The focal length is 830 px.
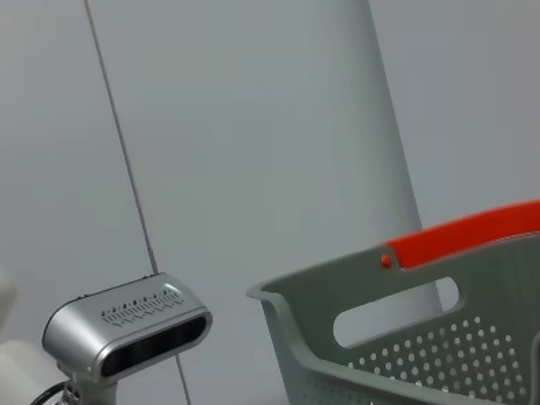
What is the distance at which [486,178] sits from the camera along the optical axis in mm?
826

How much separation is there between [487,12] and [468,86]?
3.23 inches

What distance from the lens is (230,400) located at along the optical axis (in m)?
0.91

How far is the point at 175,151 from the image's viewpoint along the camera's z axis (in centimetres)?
89.9

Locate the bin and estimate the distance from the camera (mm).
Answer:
(477, 363), 644 mm

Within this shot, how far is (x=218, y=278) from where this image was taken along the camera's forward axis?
914mm

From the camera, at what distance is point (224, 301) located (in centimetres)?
91.5

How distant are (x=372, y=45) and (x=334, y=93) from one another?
0.261ft

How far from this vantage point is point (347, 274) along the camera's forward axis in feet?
2.00

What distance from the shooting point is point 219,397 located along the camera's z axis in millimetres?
908

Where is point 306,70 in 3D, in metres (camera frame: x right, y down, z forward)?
(0.043, -0.154, 0.965)

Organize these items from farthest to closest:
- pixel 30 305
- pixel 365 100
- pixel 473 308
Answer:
pixel 365 100
pixel 30 305
pixel 473 308

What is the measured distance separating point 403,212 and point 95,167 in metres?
0.38

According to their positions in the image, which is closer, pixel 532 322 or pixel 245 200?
pixel 532 322

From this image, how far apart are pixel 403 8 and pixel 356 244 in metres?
0.28

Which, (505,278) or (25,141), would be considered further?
(25,141)

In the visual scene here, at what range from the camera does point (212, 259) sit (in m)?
0.91

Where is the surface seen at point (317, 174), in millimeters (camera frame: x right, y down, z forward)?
(56, -33, 967)
